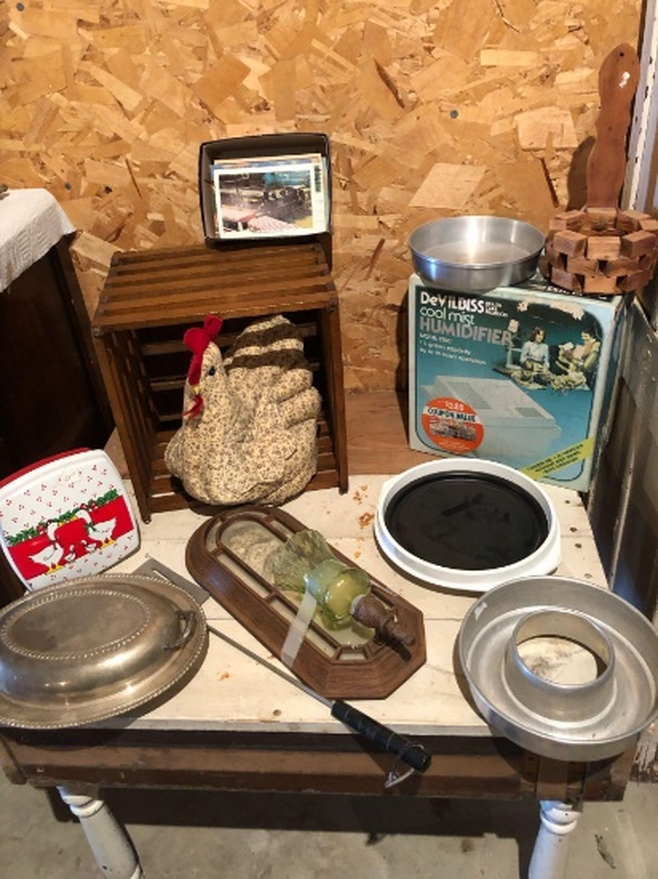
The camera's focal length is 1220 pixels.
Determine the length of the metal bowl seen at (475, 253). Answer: 0.21 m.
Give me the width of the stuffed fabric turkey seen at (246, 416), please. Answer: 0.29 m.
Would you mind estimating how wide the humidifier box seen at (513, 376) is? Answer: 0.33 m.
